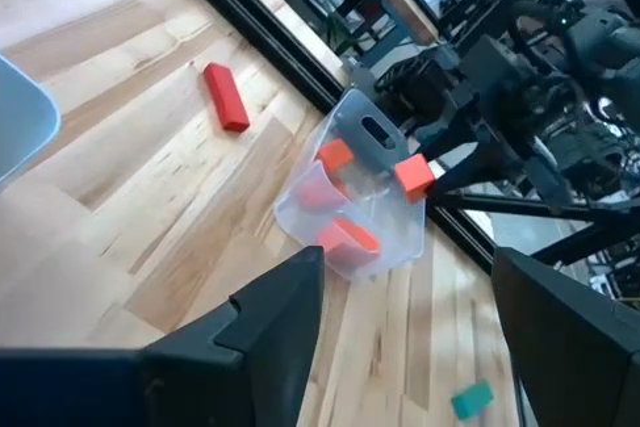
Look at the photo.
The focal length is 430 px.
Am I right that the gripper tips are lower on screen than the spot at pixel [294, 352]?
No.
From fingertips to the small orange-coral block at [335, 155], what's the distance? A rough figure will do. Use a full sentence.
Distance from the claw tips to the small orange-coral block at [335, 155] is estimated at 39 cm.
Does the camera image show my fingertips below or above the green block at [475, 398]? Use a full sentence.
The fingertips appear above the green block at [475, 398] in the camera image.
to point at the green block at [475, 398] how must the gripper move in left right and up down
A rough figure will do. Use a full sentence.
You point straight at the green block at [475, 398] after moving 10 cm right and 33 cm down.
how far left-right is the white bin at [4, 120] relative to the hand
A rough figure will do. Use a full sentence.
I need to move sideways to line up with the white bin at [4, 120], and the move is 21 cm left.
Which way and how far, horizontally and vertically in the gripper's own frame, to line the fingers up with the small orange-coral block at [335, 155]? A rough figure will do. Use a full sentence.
The sideways and vertical offset from the gripper's axis to the small orange-coral block at [335, 155] is 6 cm left and 7 cm down.
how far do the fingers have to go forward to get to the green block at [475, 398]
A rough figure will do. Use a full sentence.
The along-axis distance from the fingertips to the green block at [475, 398] works out to 28 cm.
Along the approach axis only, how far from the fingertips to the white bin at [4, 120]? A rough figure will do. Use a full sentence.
Looking down the gripper's axis, the fingertips are behind the white bin at [4, 120] by 12 cm.
